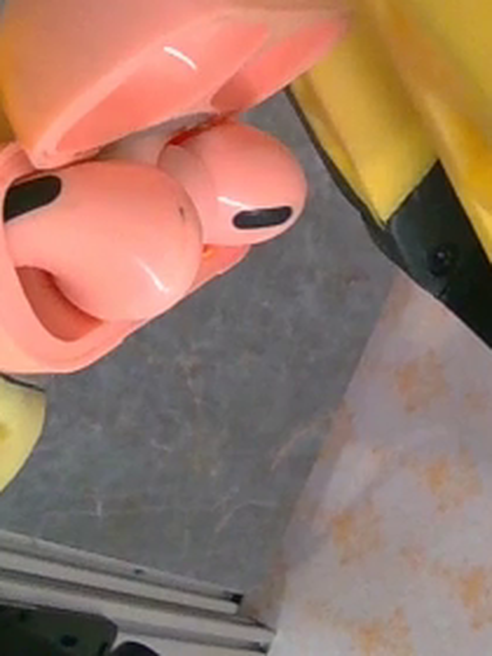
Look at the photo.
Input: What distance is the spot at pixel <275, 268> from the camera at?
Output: 66.4 cm
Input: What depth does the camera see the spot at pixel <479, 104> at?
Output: 6.5 cm
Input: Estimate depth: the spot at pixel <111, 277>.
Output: 8.2 cm
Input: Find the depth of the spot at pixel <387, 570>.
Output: 77.8 cm
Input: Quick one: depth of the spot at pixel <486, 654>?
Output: 71.6 cm
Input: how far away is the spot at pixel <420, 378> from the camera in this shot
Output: 82.2 cm
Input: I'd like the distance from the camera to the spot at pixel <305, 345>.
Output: 72.3 cm
